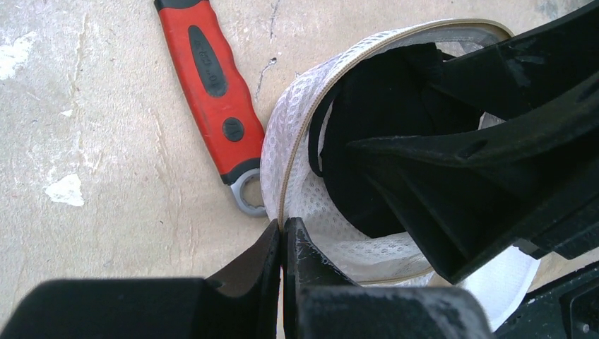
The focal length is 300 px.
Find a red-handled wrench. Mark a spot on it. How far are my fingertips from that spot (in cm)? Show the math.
Where the fingertips would meet: at (288, 223), depth ≈ 14.8 cm
Red-handled wrench: at (212, 84), depth ≈ 17.1 cm
Forward = object depth - fingertip depth = 17.1 - 14.8 = 2.3 cm
Right of the fingertips ≈ -4.4 cm
Down from the fingertips ≈ -7.5 cm
Straight-line distance = sqrt(forward^2 + right^2 + down^2) = sqrt(2.3^2 + (-4.4)^2 + (-7.5)^2) = 9.0 cm
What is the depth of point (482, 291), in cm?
27.5
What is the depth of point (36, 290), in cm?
3.5
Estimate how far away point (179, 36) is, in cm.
16.4
